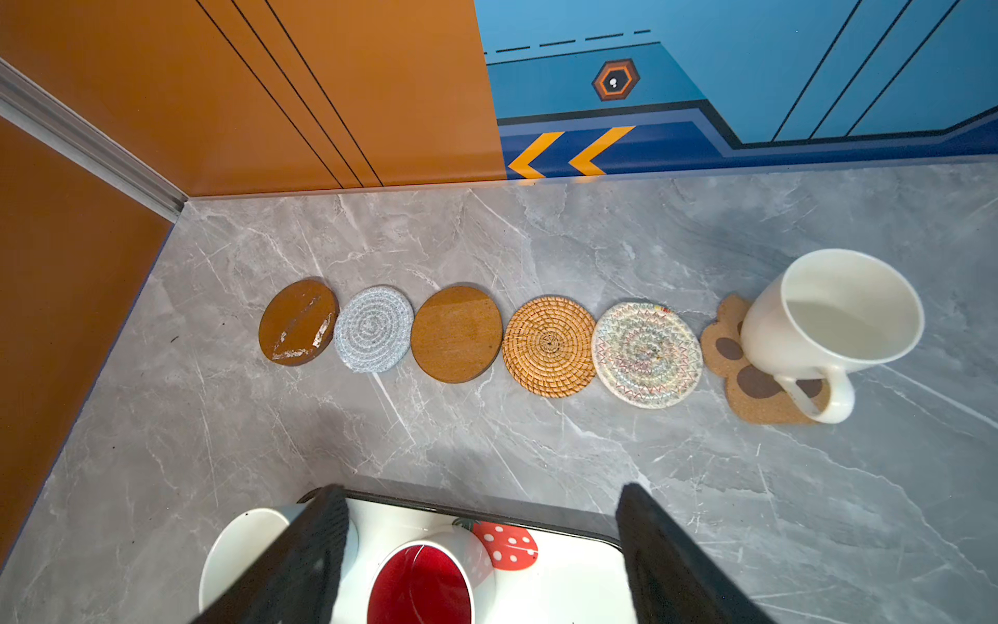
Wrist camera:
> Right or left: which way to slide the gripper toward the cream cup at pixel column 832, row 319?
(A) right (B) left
A
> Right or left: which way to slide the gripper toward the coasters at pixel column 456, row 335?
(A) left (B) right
A
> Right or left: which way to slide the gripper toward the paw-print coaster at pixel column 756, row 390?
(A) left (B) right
B
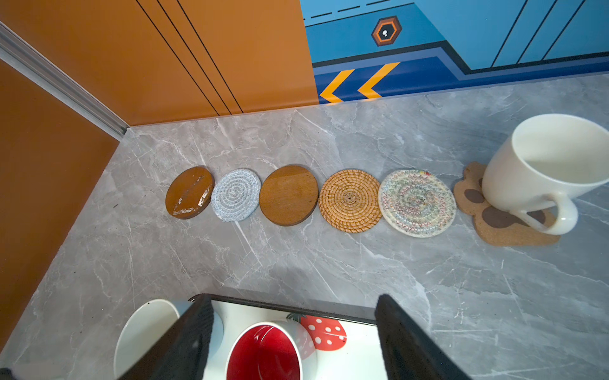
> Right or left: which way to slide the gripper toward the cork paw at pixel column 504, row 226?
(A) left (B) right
B
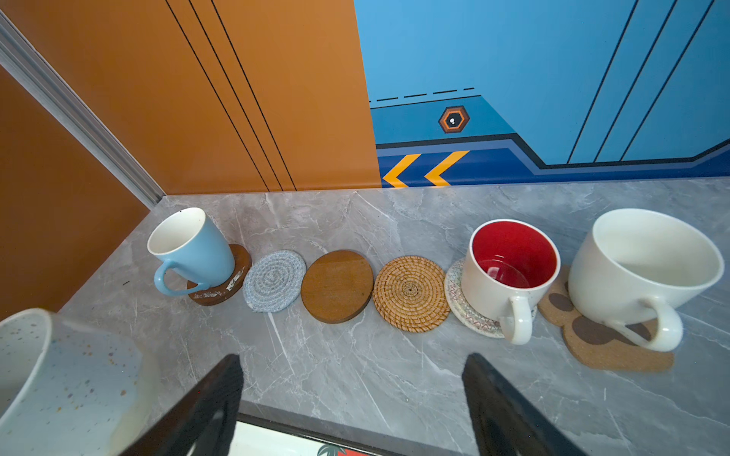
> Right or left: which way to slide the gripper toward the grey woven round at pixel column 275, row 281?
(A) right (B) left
B
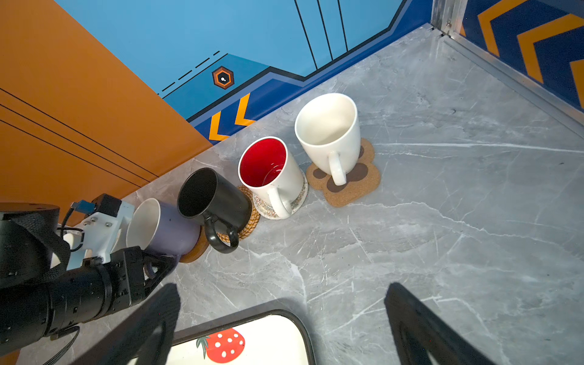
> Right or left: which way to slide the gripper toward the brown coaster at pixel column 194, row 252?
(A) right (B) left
B
